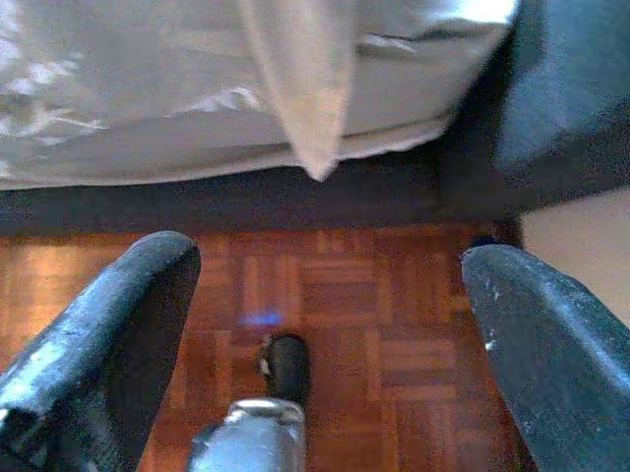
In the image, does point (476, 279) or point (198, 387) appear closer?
point (476, 279)

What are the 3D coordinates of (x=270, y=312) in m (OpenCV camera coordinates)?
(-0.081, 0.141, 0.694)

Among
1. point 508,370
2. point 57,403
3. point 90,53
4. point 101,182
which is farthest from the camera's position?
point 101,182

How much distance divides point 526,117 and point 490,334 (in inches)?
9.56

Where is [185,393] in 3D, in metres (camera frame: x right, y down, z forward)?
(-0.224, 0.277, 0.674)

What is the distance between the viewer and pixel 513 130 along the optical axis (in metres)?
0.295

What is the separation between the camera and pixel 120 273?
0.070 metres

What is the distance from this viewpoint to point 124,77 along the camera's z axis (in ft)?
0.776

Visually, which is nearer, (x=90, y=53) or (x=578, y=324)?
(x=578, y=324)

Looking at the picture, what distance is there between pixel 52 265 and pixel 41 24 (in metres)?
0.604

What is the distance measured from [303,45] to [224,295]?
22.09 inches

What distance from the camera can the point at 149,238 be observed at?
0.285 ft

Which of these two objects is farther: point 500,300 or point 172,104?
point 172,104

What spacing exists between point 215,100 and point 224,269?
0.465m

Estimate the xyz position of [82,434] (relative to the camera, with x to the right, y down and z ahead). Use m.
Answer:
(-0.033, 0.028, 0.055)

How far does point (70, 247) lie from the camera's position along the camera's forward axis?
69.0 centimetres

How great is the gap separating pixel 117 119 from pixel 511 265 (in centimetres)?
27.4

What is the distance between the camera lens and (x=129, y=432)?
0.216 feet

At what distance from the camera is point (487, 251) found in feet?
0.304

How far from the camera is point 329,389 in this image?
68.3 centimetres

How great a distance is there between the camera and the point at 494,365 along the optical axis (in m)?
0.087

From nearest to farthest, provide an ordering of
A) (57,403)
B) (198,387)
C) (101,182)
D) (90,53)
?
(57,403)
(90,53)
(101,182)
(198,387)

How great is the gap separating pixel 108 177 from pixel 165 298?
37.3 cm
